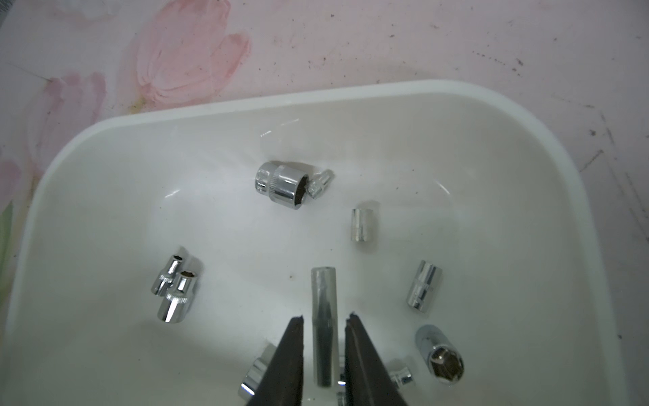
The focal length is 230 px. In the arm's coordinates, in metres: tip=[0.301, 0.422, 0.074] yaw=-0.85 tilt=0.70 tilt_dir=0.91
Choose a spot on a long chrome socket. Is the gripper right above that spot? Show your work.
Long chrome socket: at (323, 291)
Where the gripper would land: (322, 329)
Gap right in the picture ≈ 0.002 m
Gap up in the picture ≈ 0.016 m
Picture right, in the arm's axes = (cos(yaw), sin(yaw)) = (cos(-0.85), sin(-0.85)) = (0.660, -0.751)
Picture up, in the arm's axes = (-sin(yaw), cos(yaw)) = (0.751, 0.660)
Move = gap right * picture right + gap up * picture up = 0.002 * (0.660, -0.751) + 0.016 * (0.751, 0.660) = (0.013, 0.009) m
Goal = tip + move = (0.301, 0.422) + (0.013, 0.009) = (0.314, 0.431) m
Distance to move = sqrt(0.013^2 + 0.009^2) = 0.016 m
Lined up (within 0.02 m)? 0.016 < 0.02, so yes
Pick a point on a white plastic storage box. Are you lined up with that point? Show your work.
White plastic storage box: at (316, 93)
Where the gripper would land: (322, 329)
Gap right in the picture ≈ -0.001 m
Gap up in the picture ≈ 0.093 m
Picture right, in the arm's axes = (cos(yaw), sin(yaw)) = (cos(-0.85), sin(-0.85)) = (0.660, -0.751)
Picture up, in the arm's axes = (-sin(yaw), cos(yaw)) = (0.751, 0.660)
Move = gap right * picture right + gap up * picture up = -0.001 * (0.660, -0.751) + 0.093 * (0.751, 0.660) = (0.069, 0.062) m
Goal = tip + move = (0.301, 0.422) + (0.069, 0.062) = (0.370, 0.484) m
Distance to move = sqrt(0.069^2 + 0.062^2) = 0.093 m
Lined up (within 0.02 m)? 0.093 >= 0.02, so no
